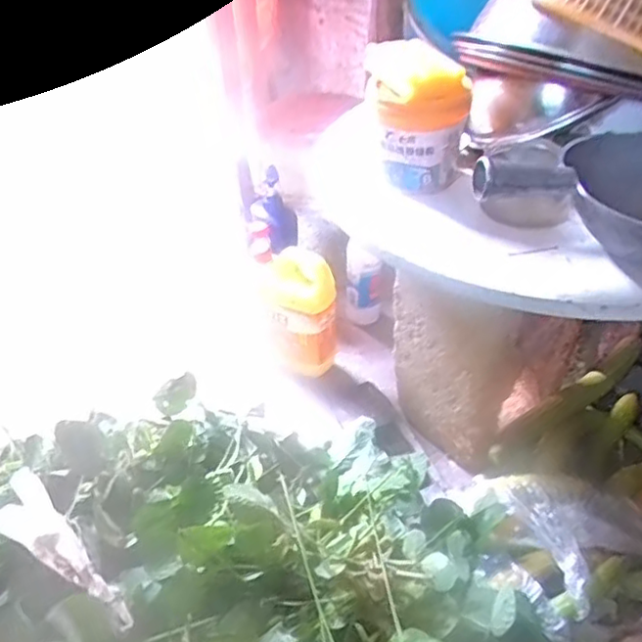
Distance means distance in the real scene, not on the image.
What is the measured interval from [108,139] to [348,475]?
1.138 metres

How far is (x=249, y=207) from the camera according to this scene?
1.310 meters

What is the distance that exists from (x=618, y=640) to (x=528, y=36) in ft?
2.412

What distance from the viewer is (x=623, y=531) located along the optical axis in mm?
795

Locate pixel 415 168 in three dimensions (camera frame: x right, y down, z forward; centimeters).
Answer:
(11.3, -18.3, 79.1)

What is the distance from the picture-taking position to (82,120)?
164.6 cm

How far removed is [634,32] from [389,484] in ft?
2.095

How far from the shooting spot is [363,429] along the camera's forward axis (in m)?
1.013

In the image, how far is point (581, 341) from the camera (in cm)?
104.2

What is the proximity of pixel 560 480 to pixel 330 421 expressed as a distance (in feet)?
1.156

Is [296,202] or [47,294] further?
[296,202]

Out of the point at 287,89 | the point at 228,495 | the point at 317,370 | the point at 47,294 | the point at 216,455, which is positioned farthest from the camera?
the point at 287,89

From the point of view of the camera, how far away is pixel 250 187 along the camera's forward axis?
4.516 ft

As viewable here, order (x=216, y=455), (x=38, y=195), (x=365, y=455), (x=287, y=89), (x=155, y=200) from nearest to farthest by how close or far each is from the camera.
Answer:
(x=216, y=455)
(x=365, y=455)
(x=155, y=200)
(x=38, y=195)
(x=287, y=89)

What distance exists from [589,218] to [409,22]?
730 mm

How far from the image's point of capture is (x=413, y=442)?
1012 mm

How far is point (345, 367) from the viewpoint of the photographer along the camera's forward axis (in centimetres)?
117.7

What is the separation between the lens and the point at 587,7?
777 mm

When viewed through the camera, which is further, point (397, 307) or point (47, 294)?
point (47, 294)

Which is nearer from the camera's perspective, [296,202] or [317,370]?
[317,370]

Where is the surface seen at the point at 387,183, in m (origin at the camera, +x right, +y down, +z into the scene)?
(0.082, -0.171, 0.821)

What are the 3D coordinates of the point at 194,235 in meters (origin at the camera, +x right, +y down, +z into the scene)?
(-0.242, -0.164, 1.259)

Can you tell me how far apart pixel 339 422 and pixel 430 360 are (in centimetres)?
18.1
